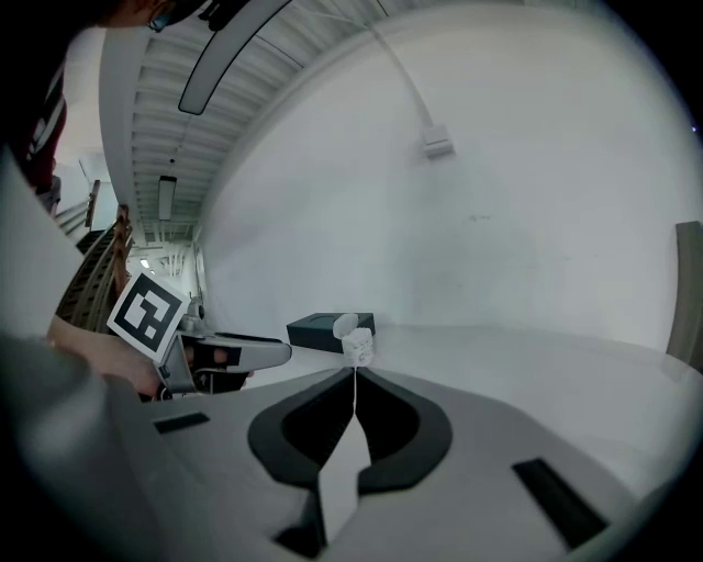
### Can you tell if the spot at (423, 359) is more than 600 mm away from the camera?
No

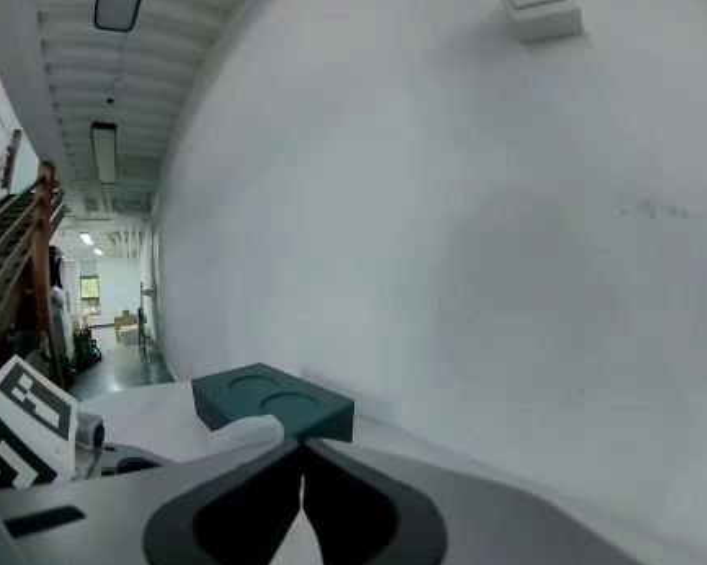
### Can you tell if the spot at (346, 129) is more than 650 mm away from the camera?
No

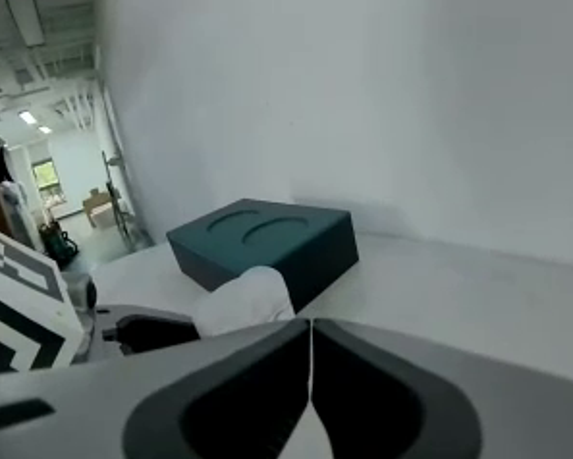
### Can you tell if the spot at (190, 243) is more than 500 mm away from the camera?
No

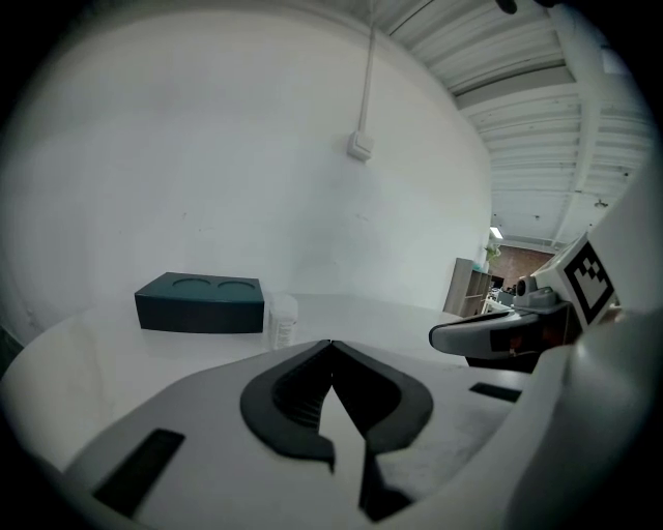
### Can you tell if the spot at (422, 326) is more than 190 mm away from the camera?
Yes

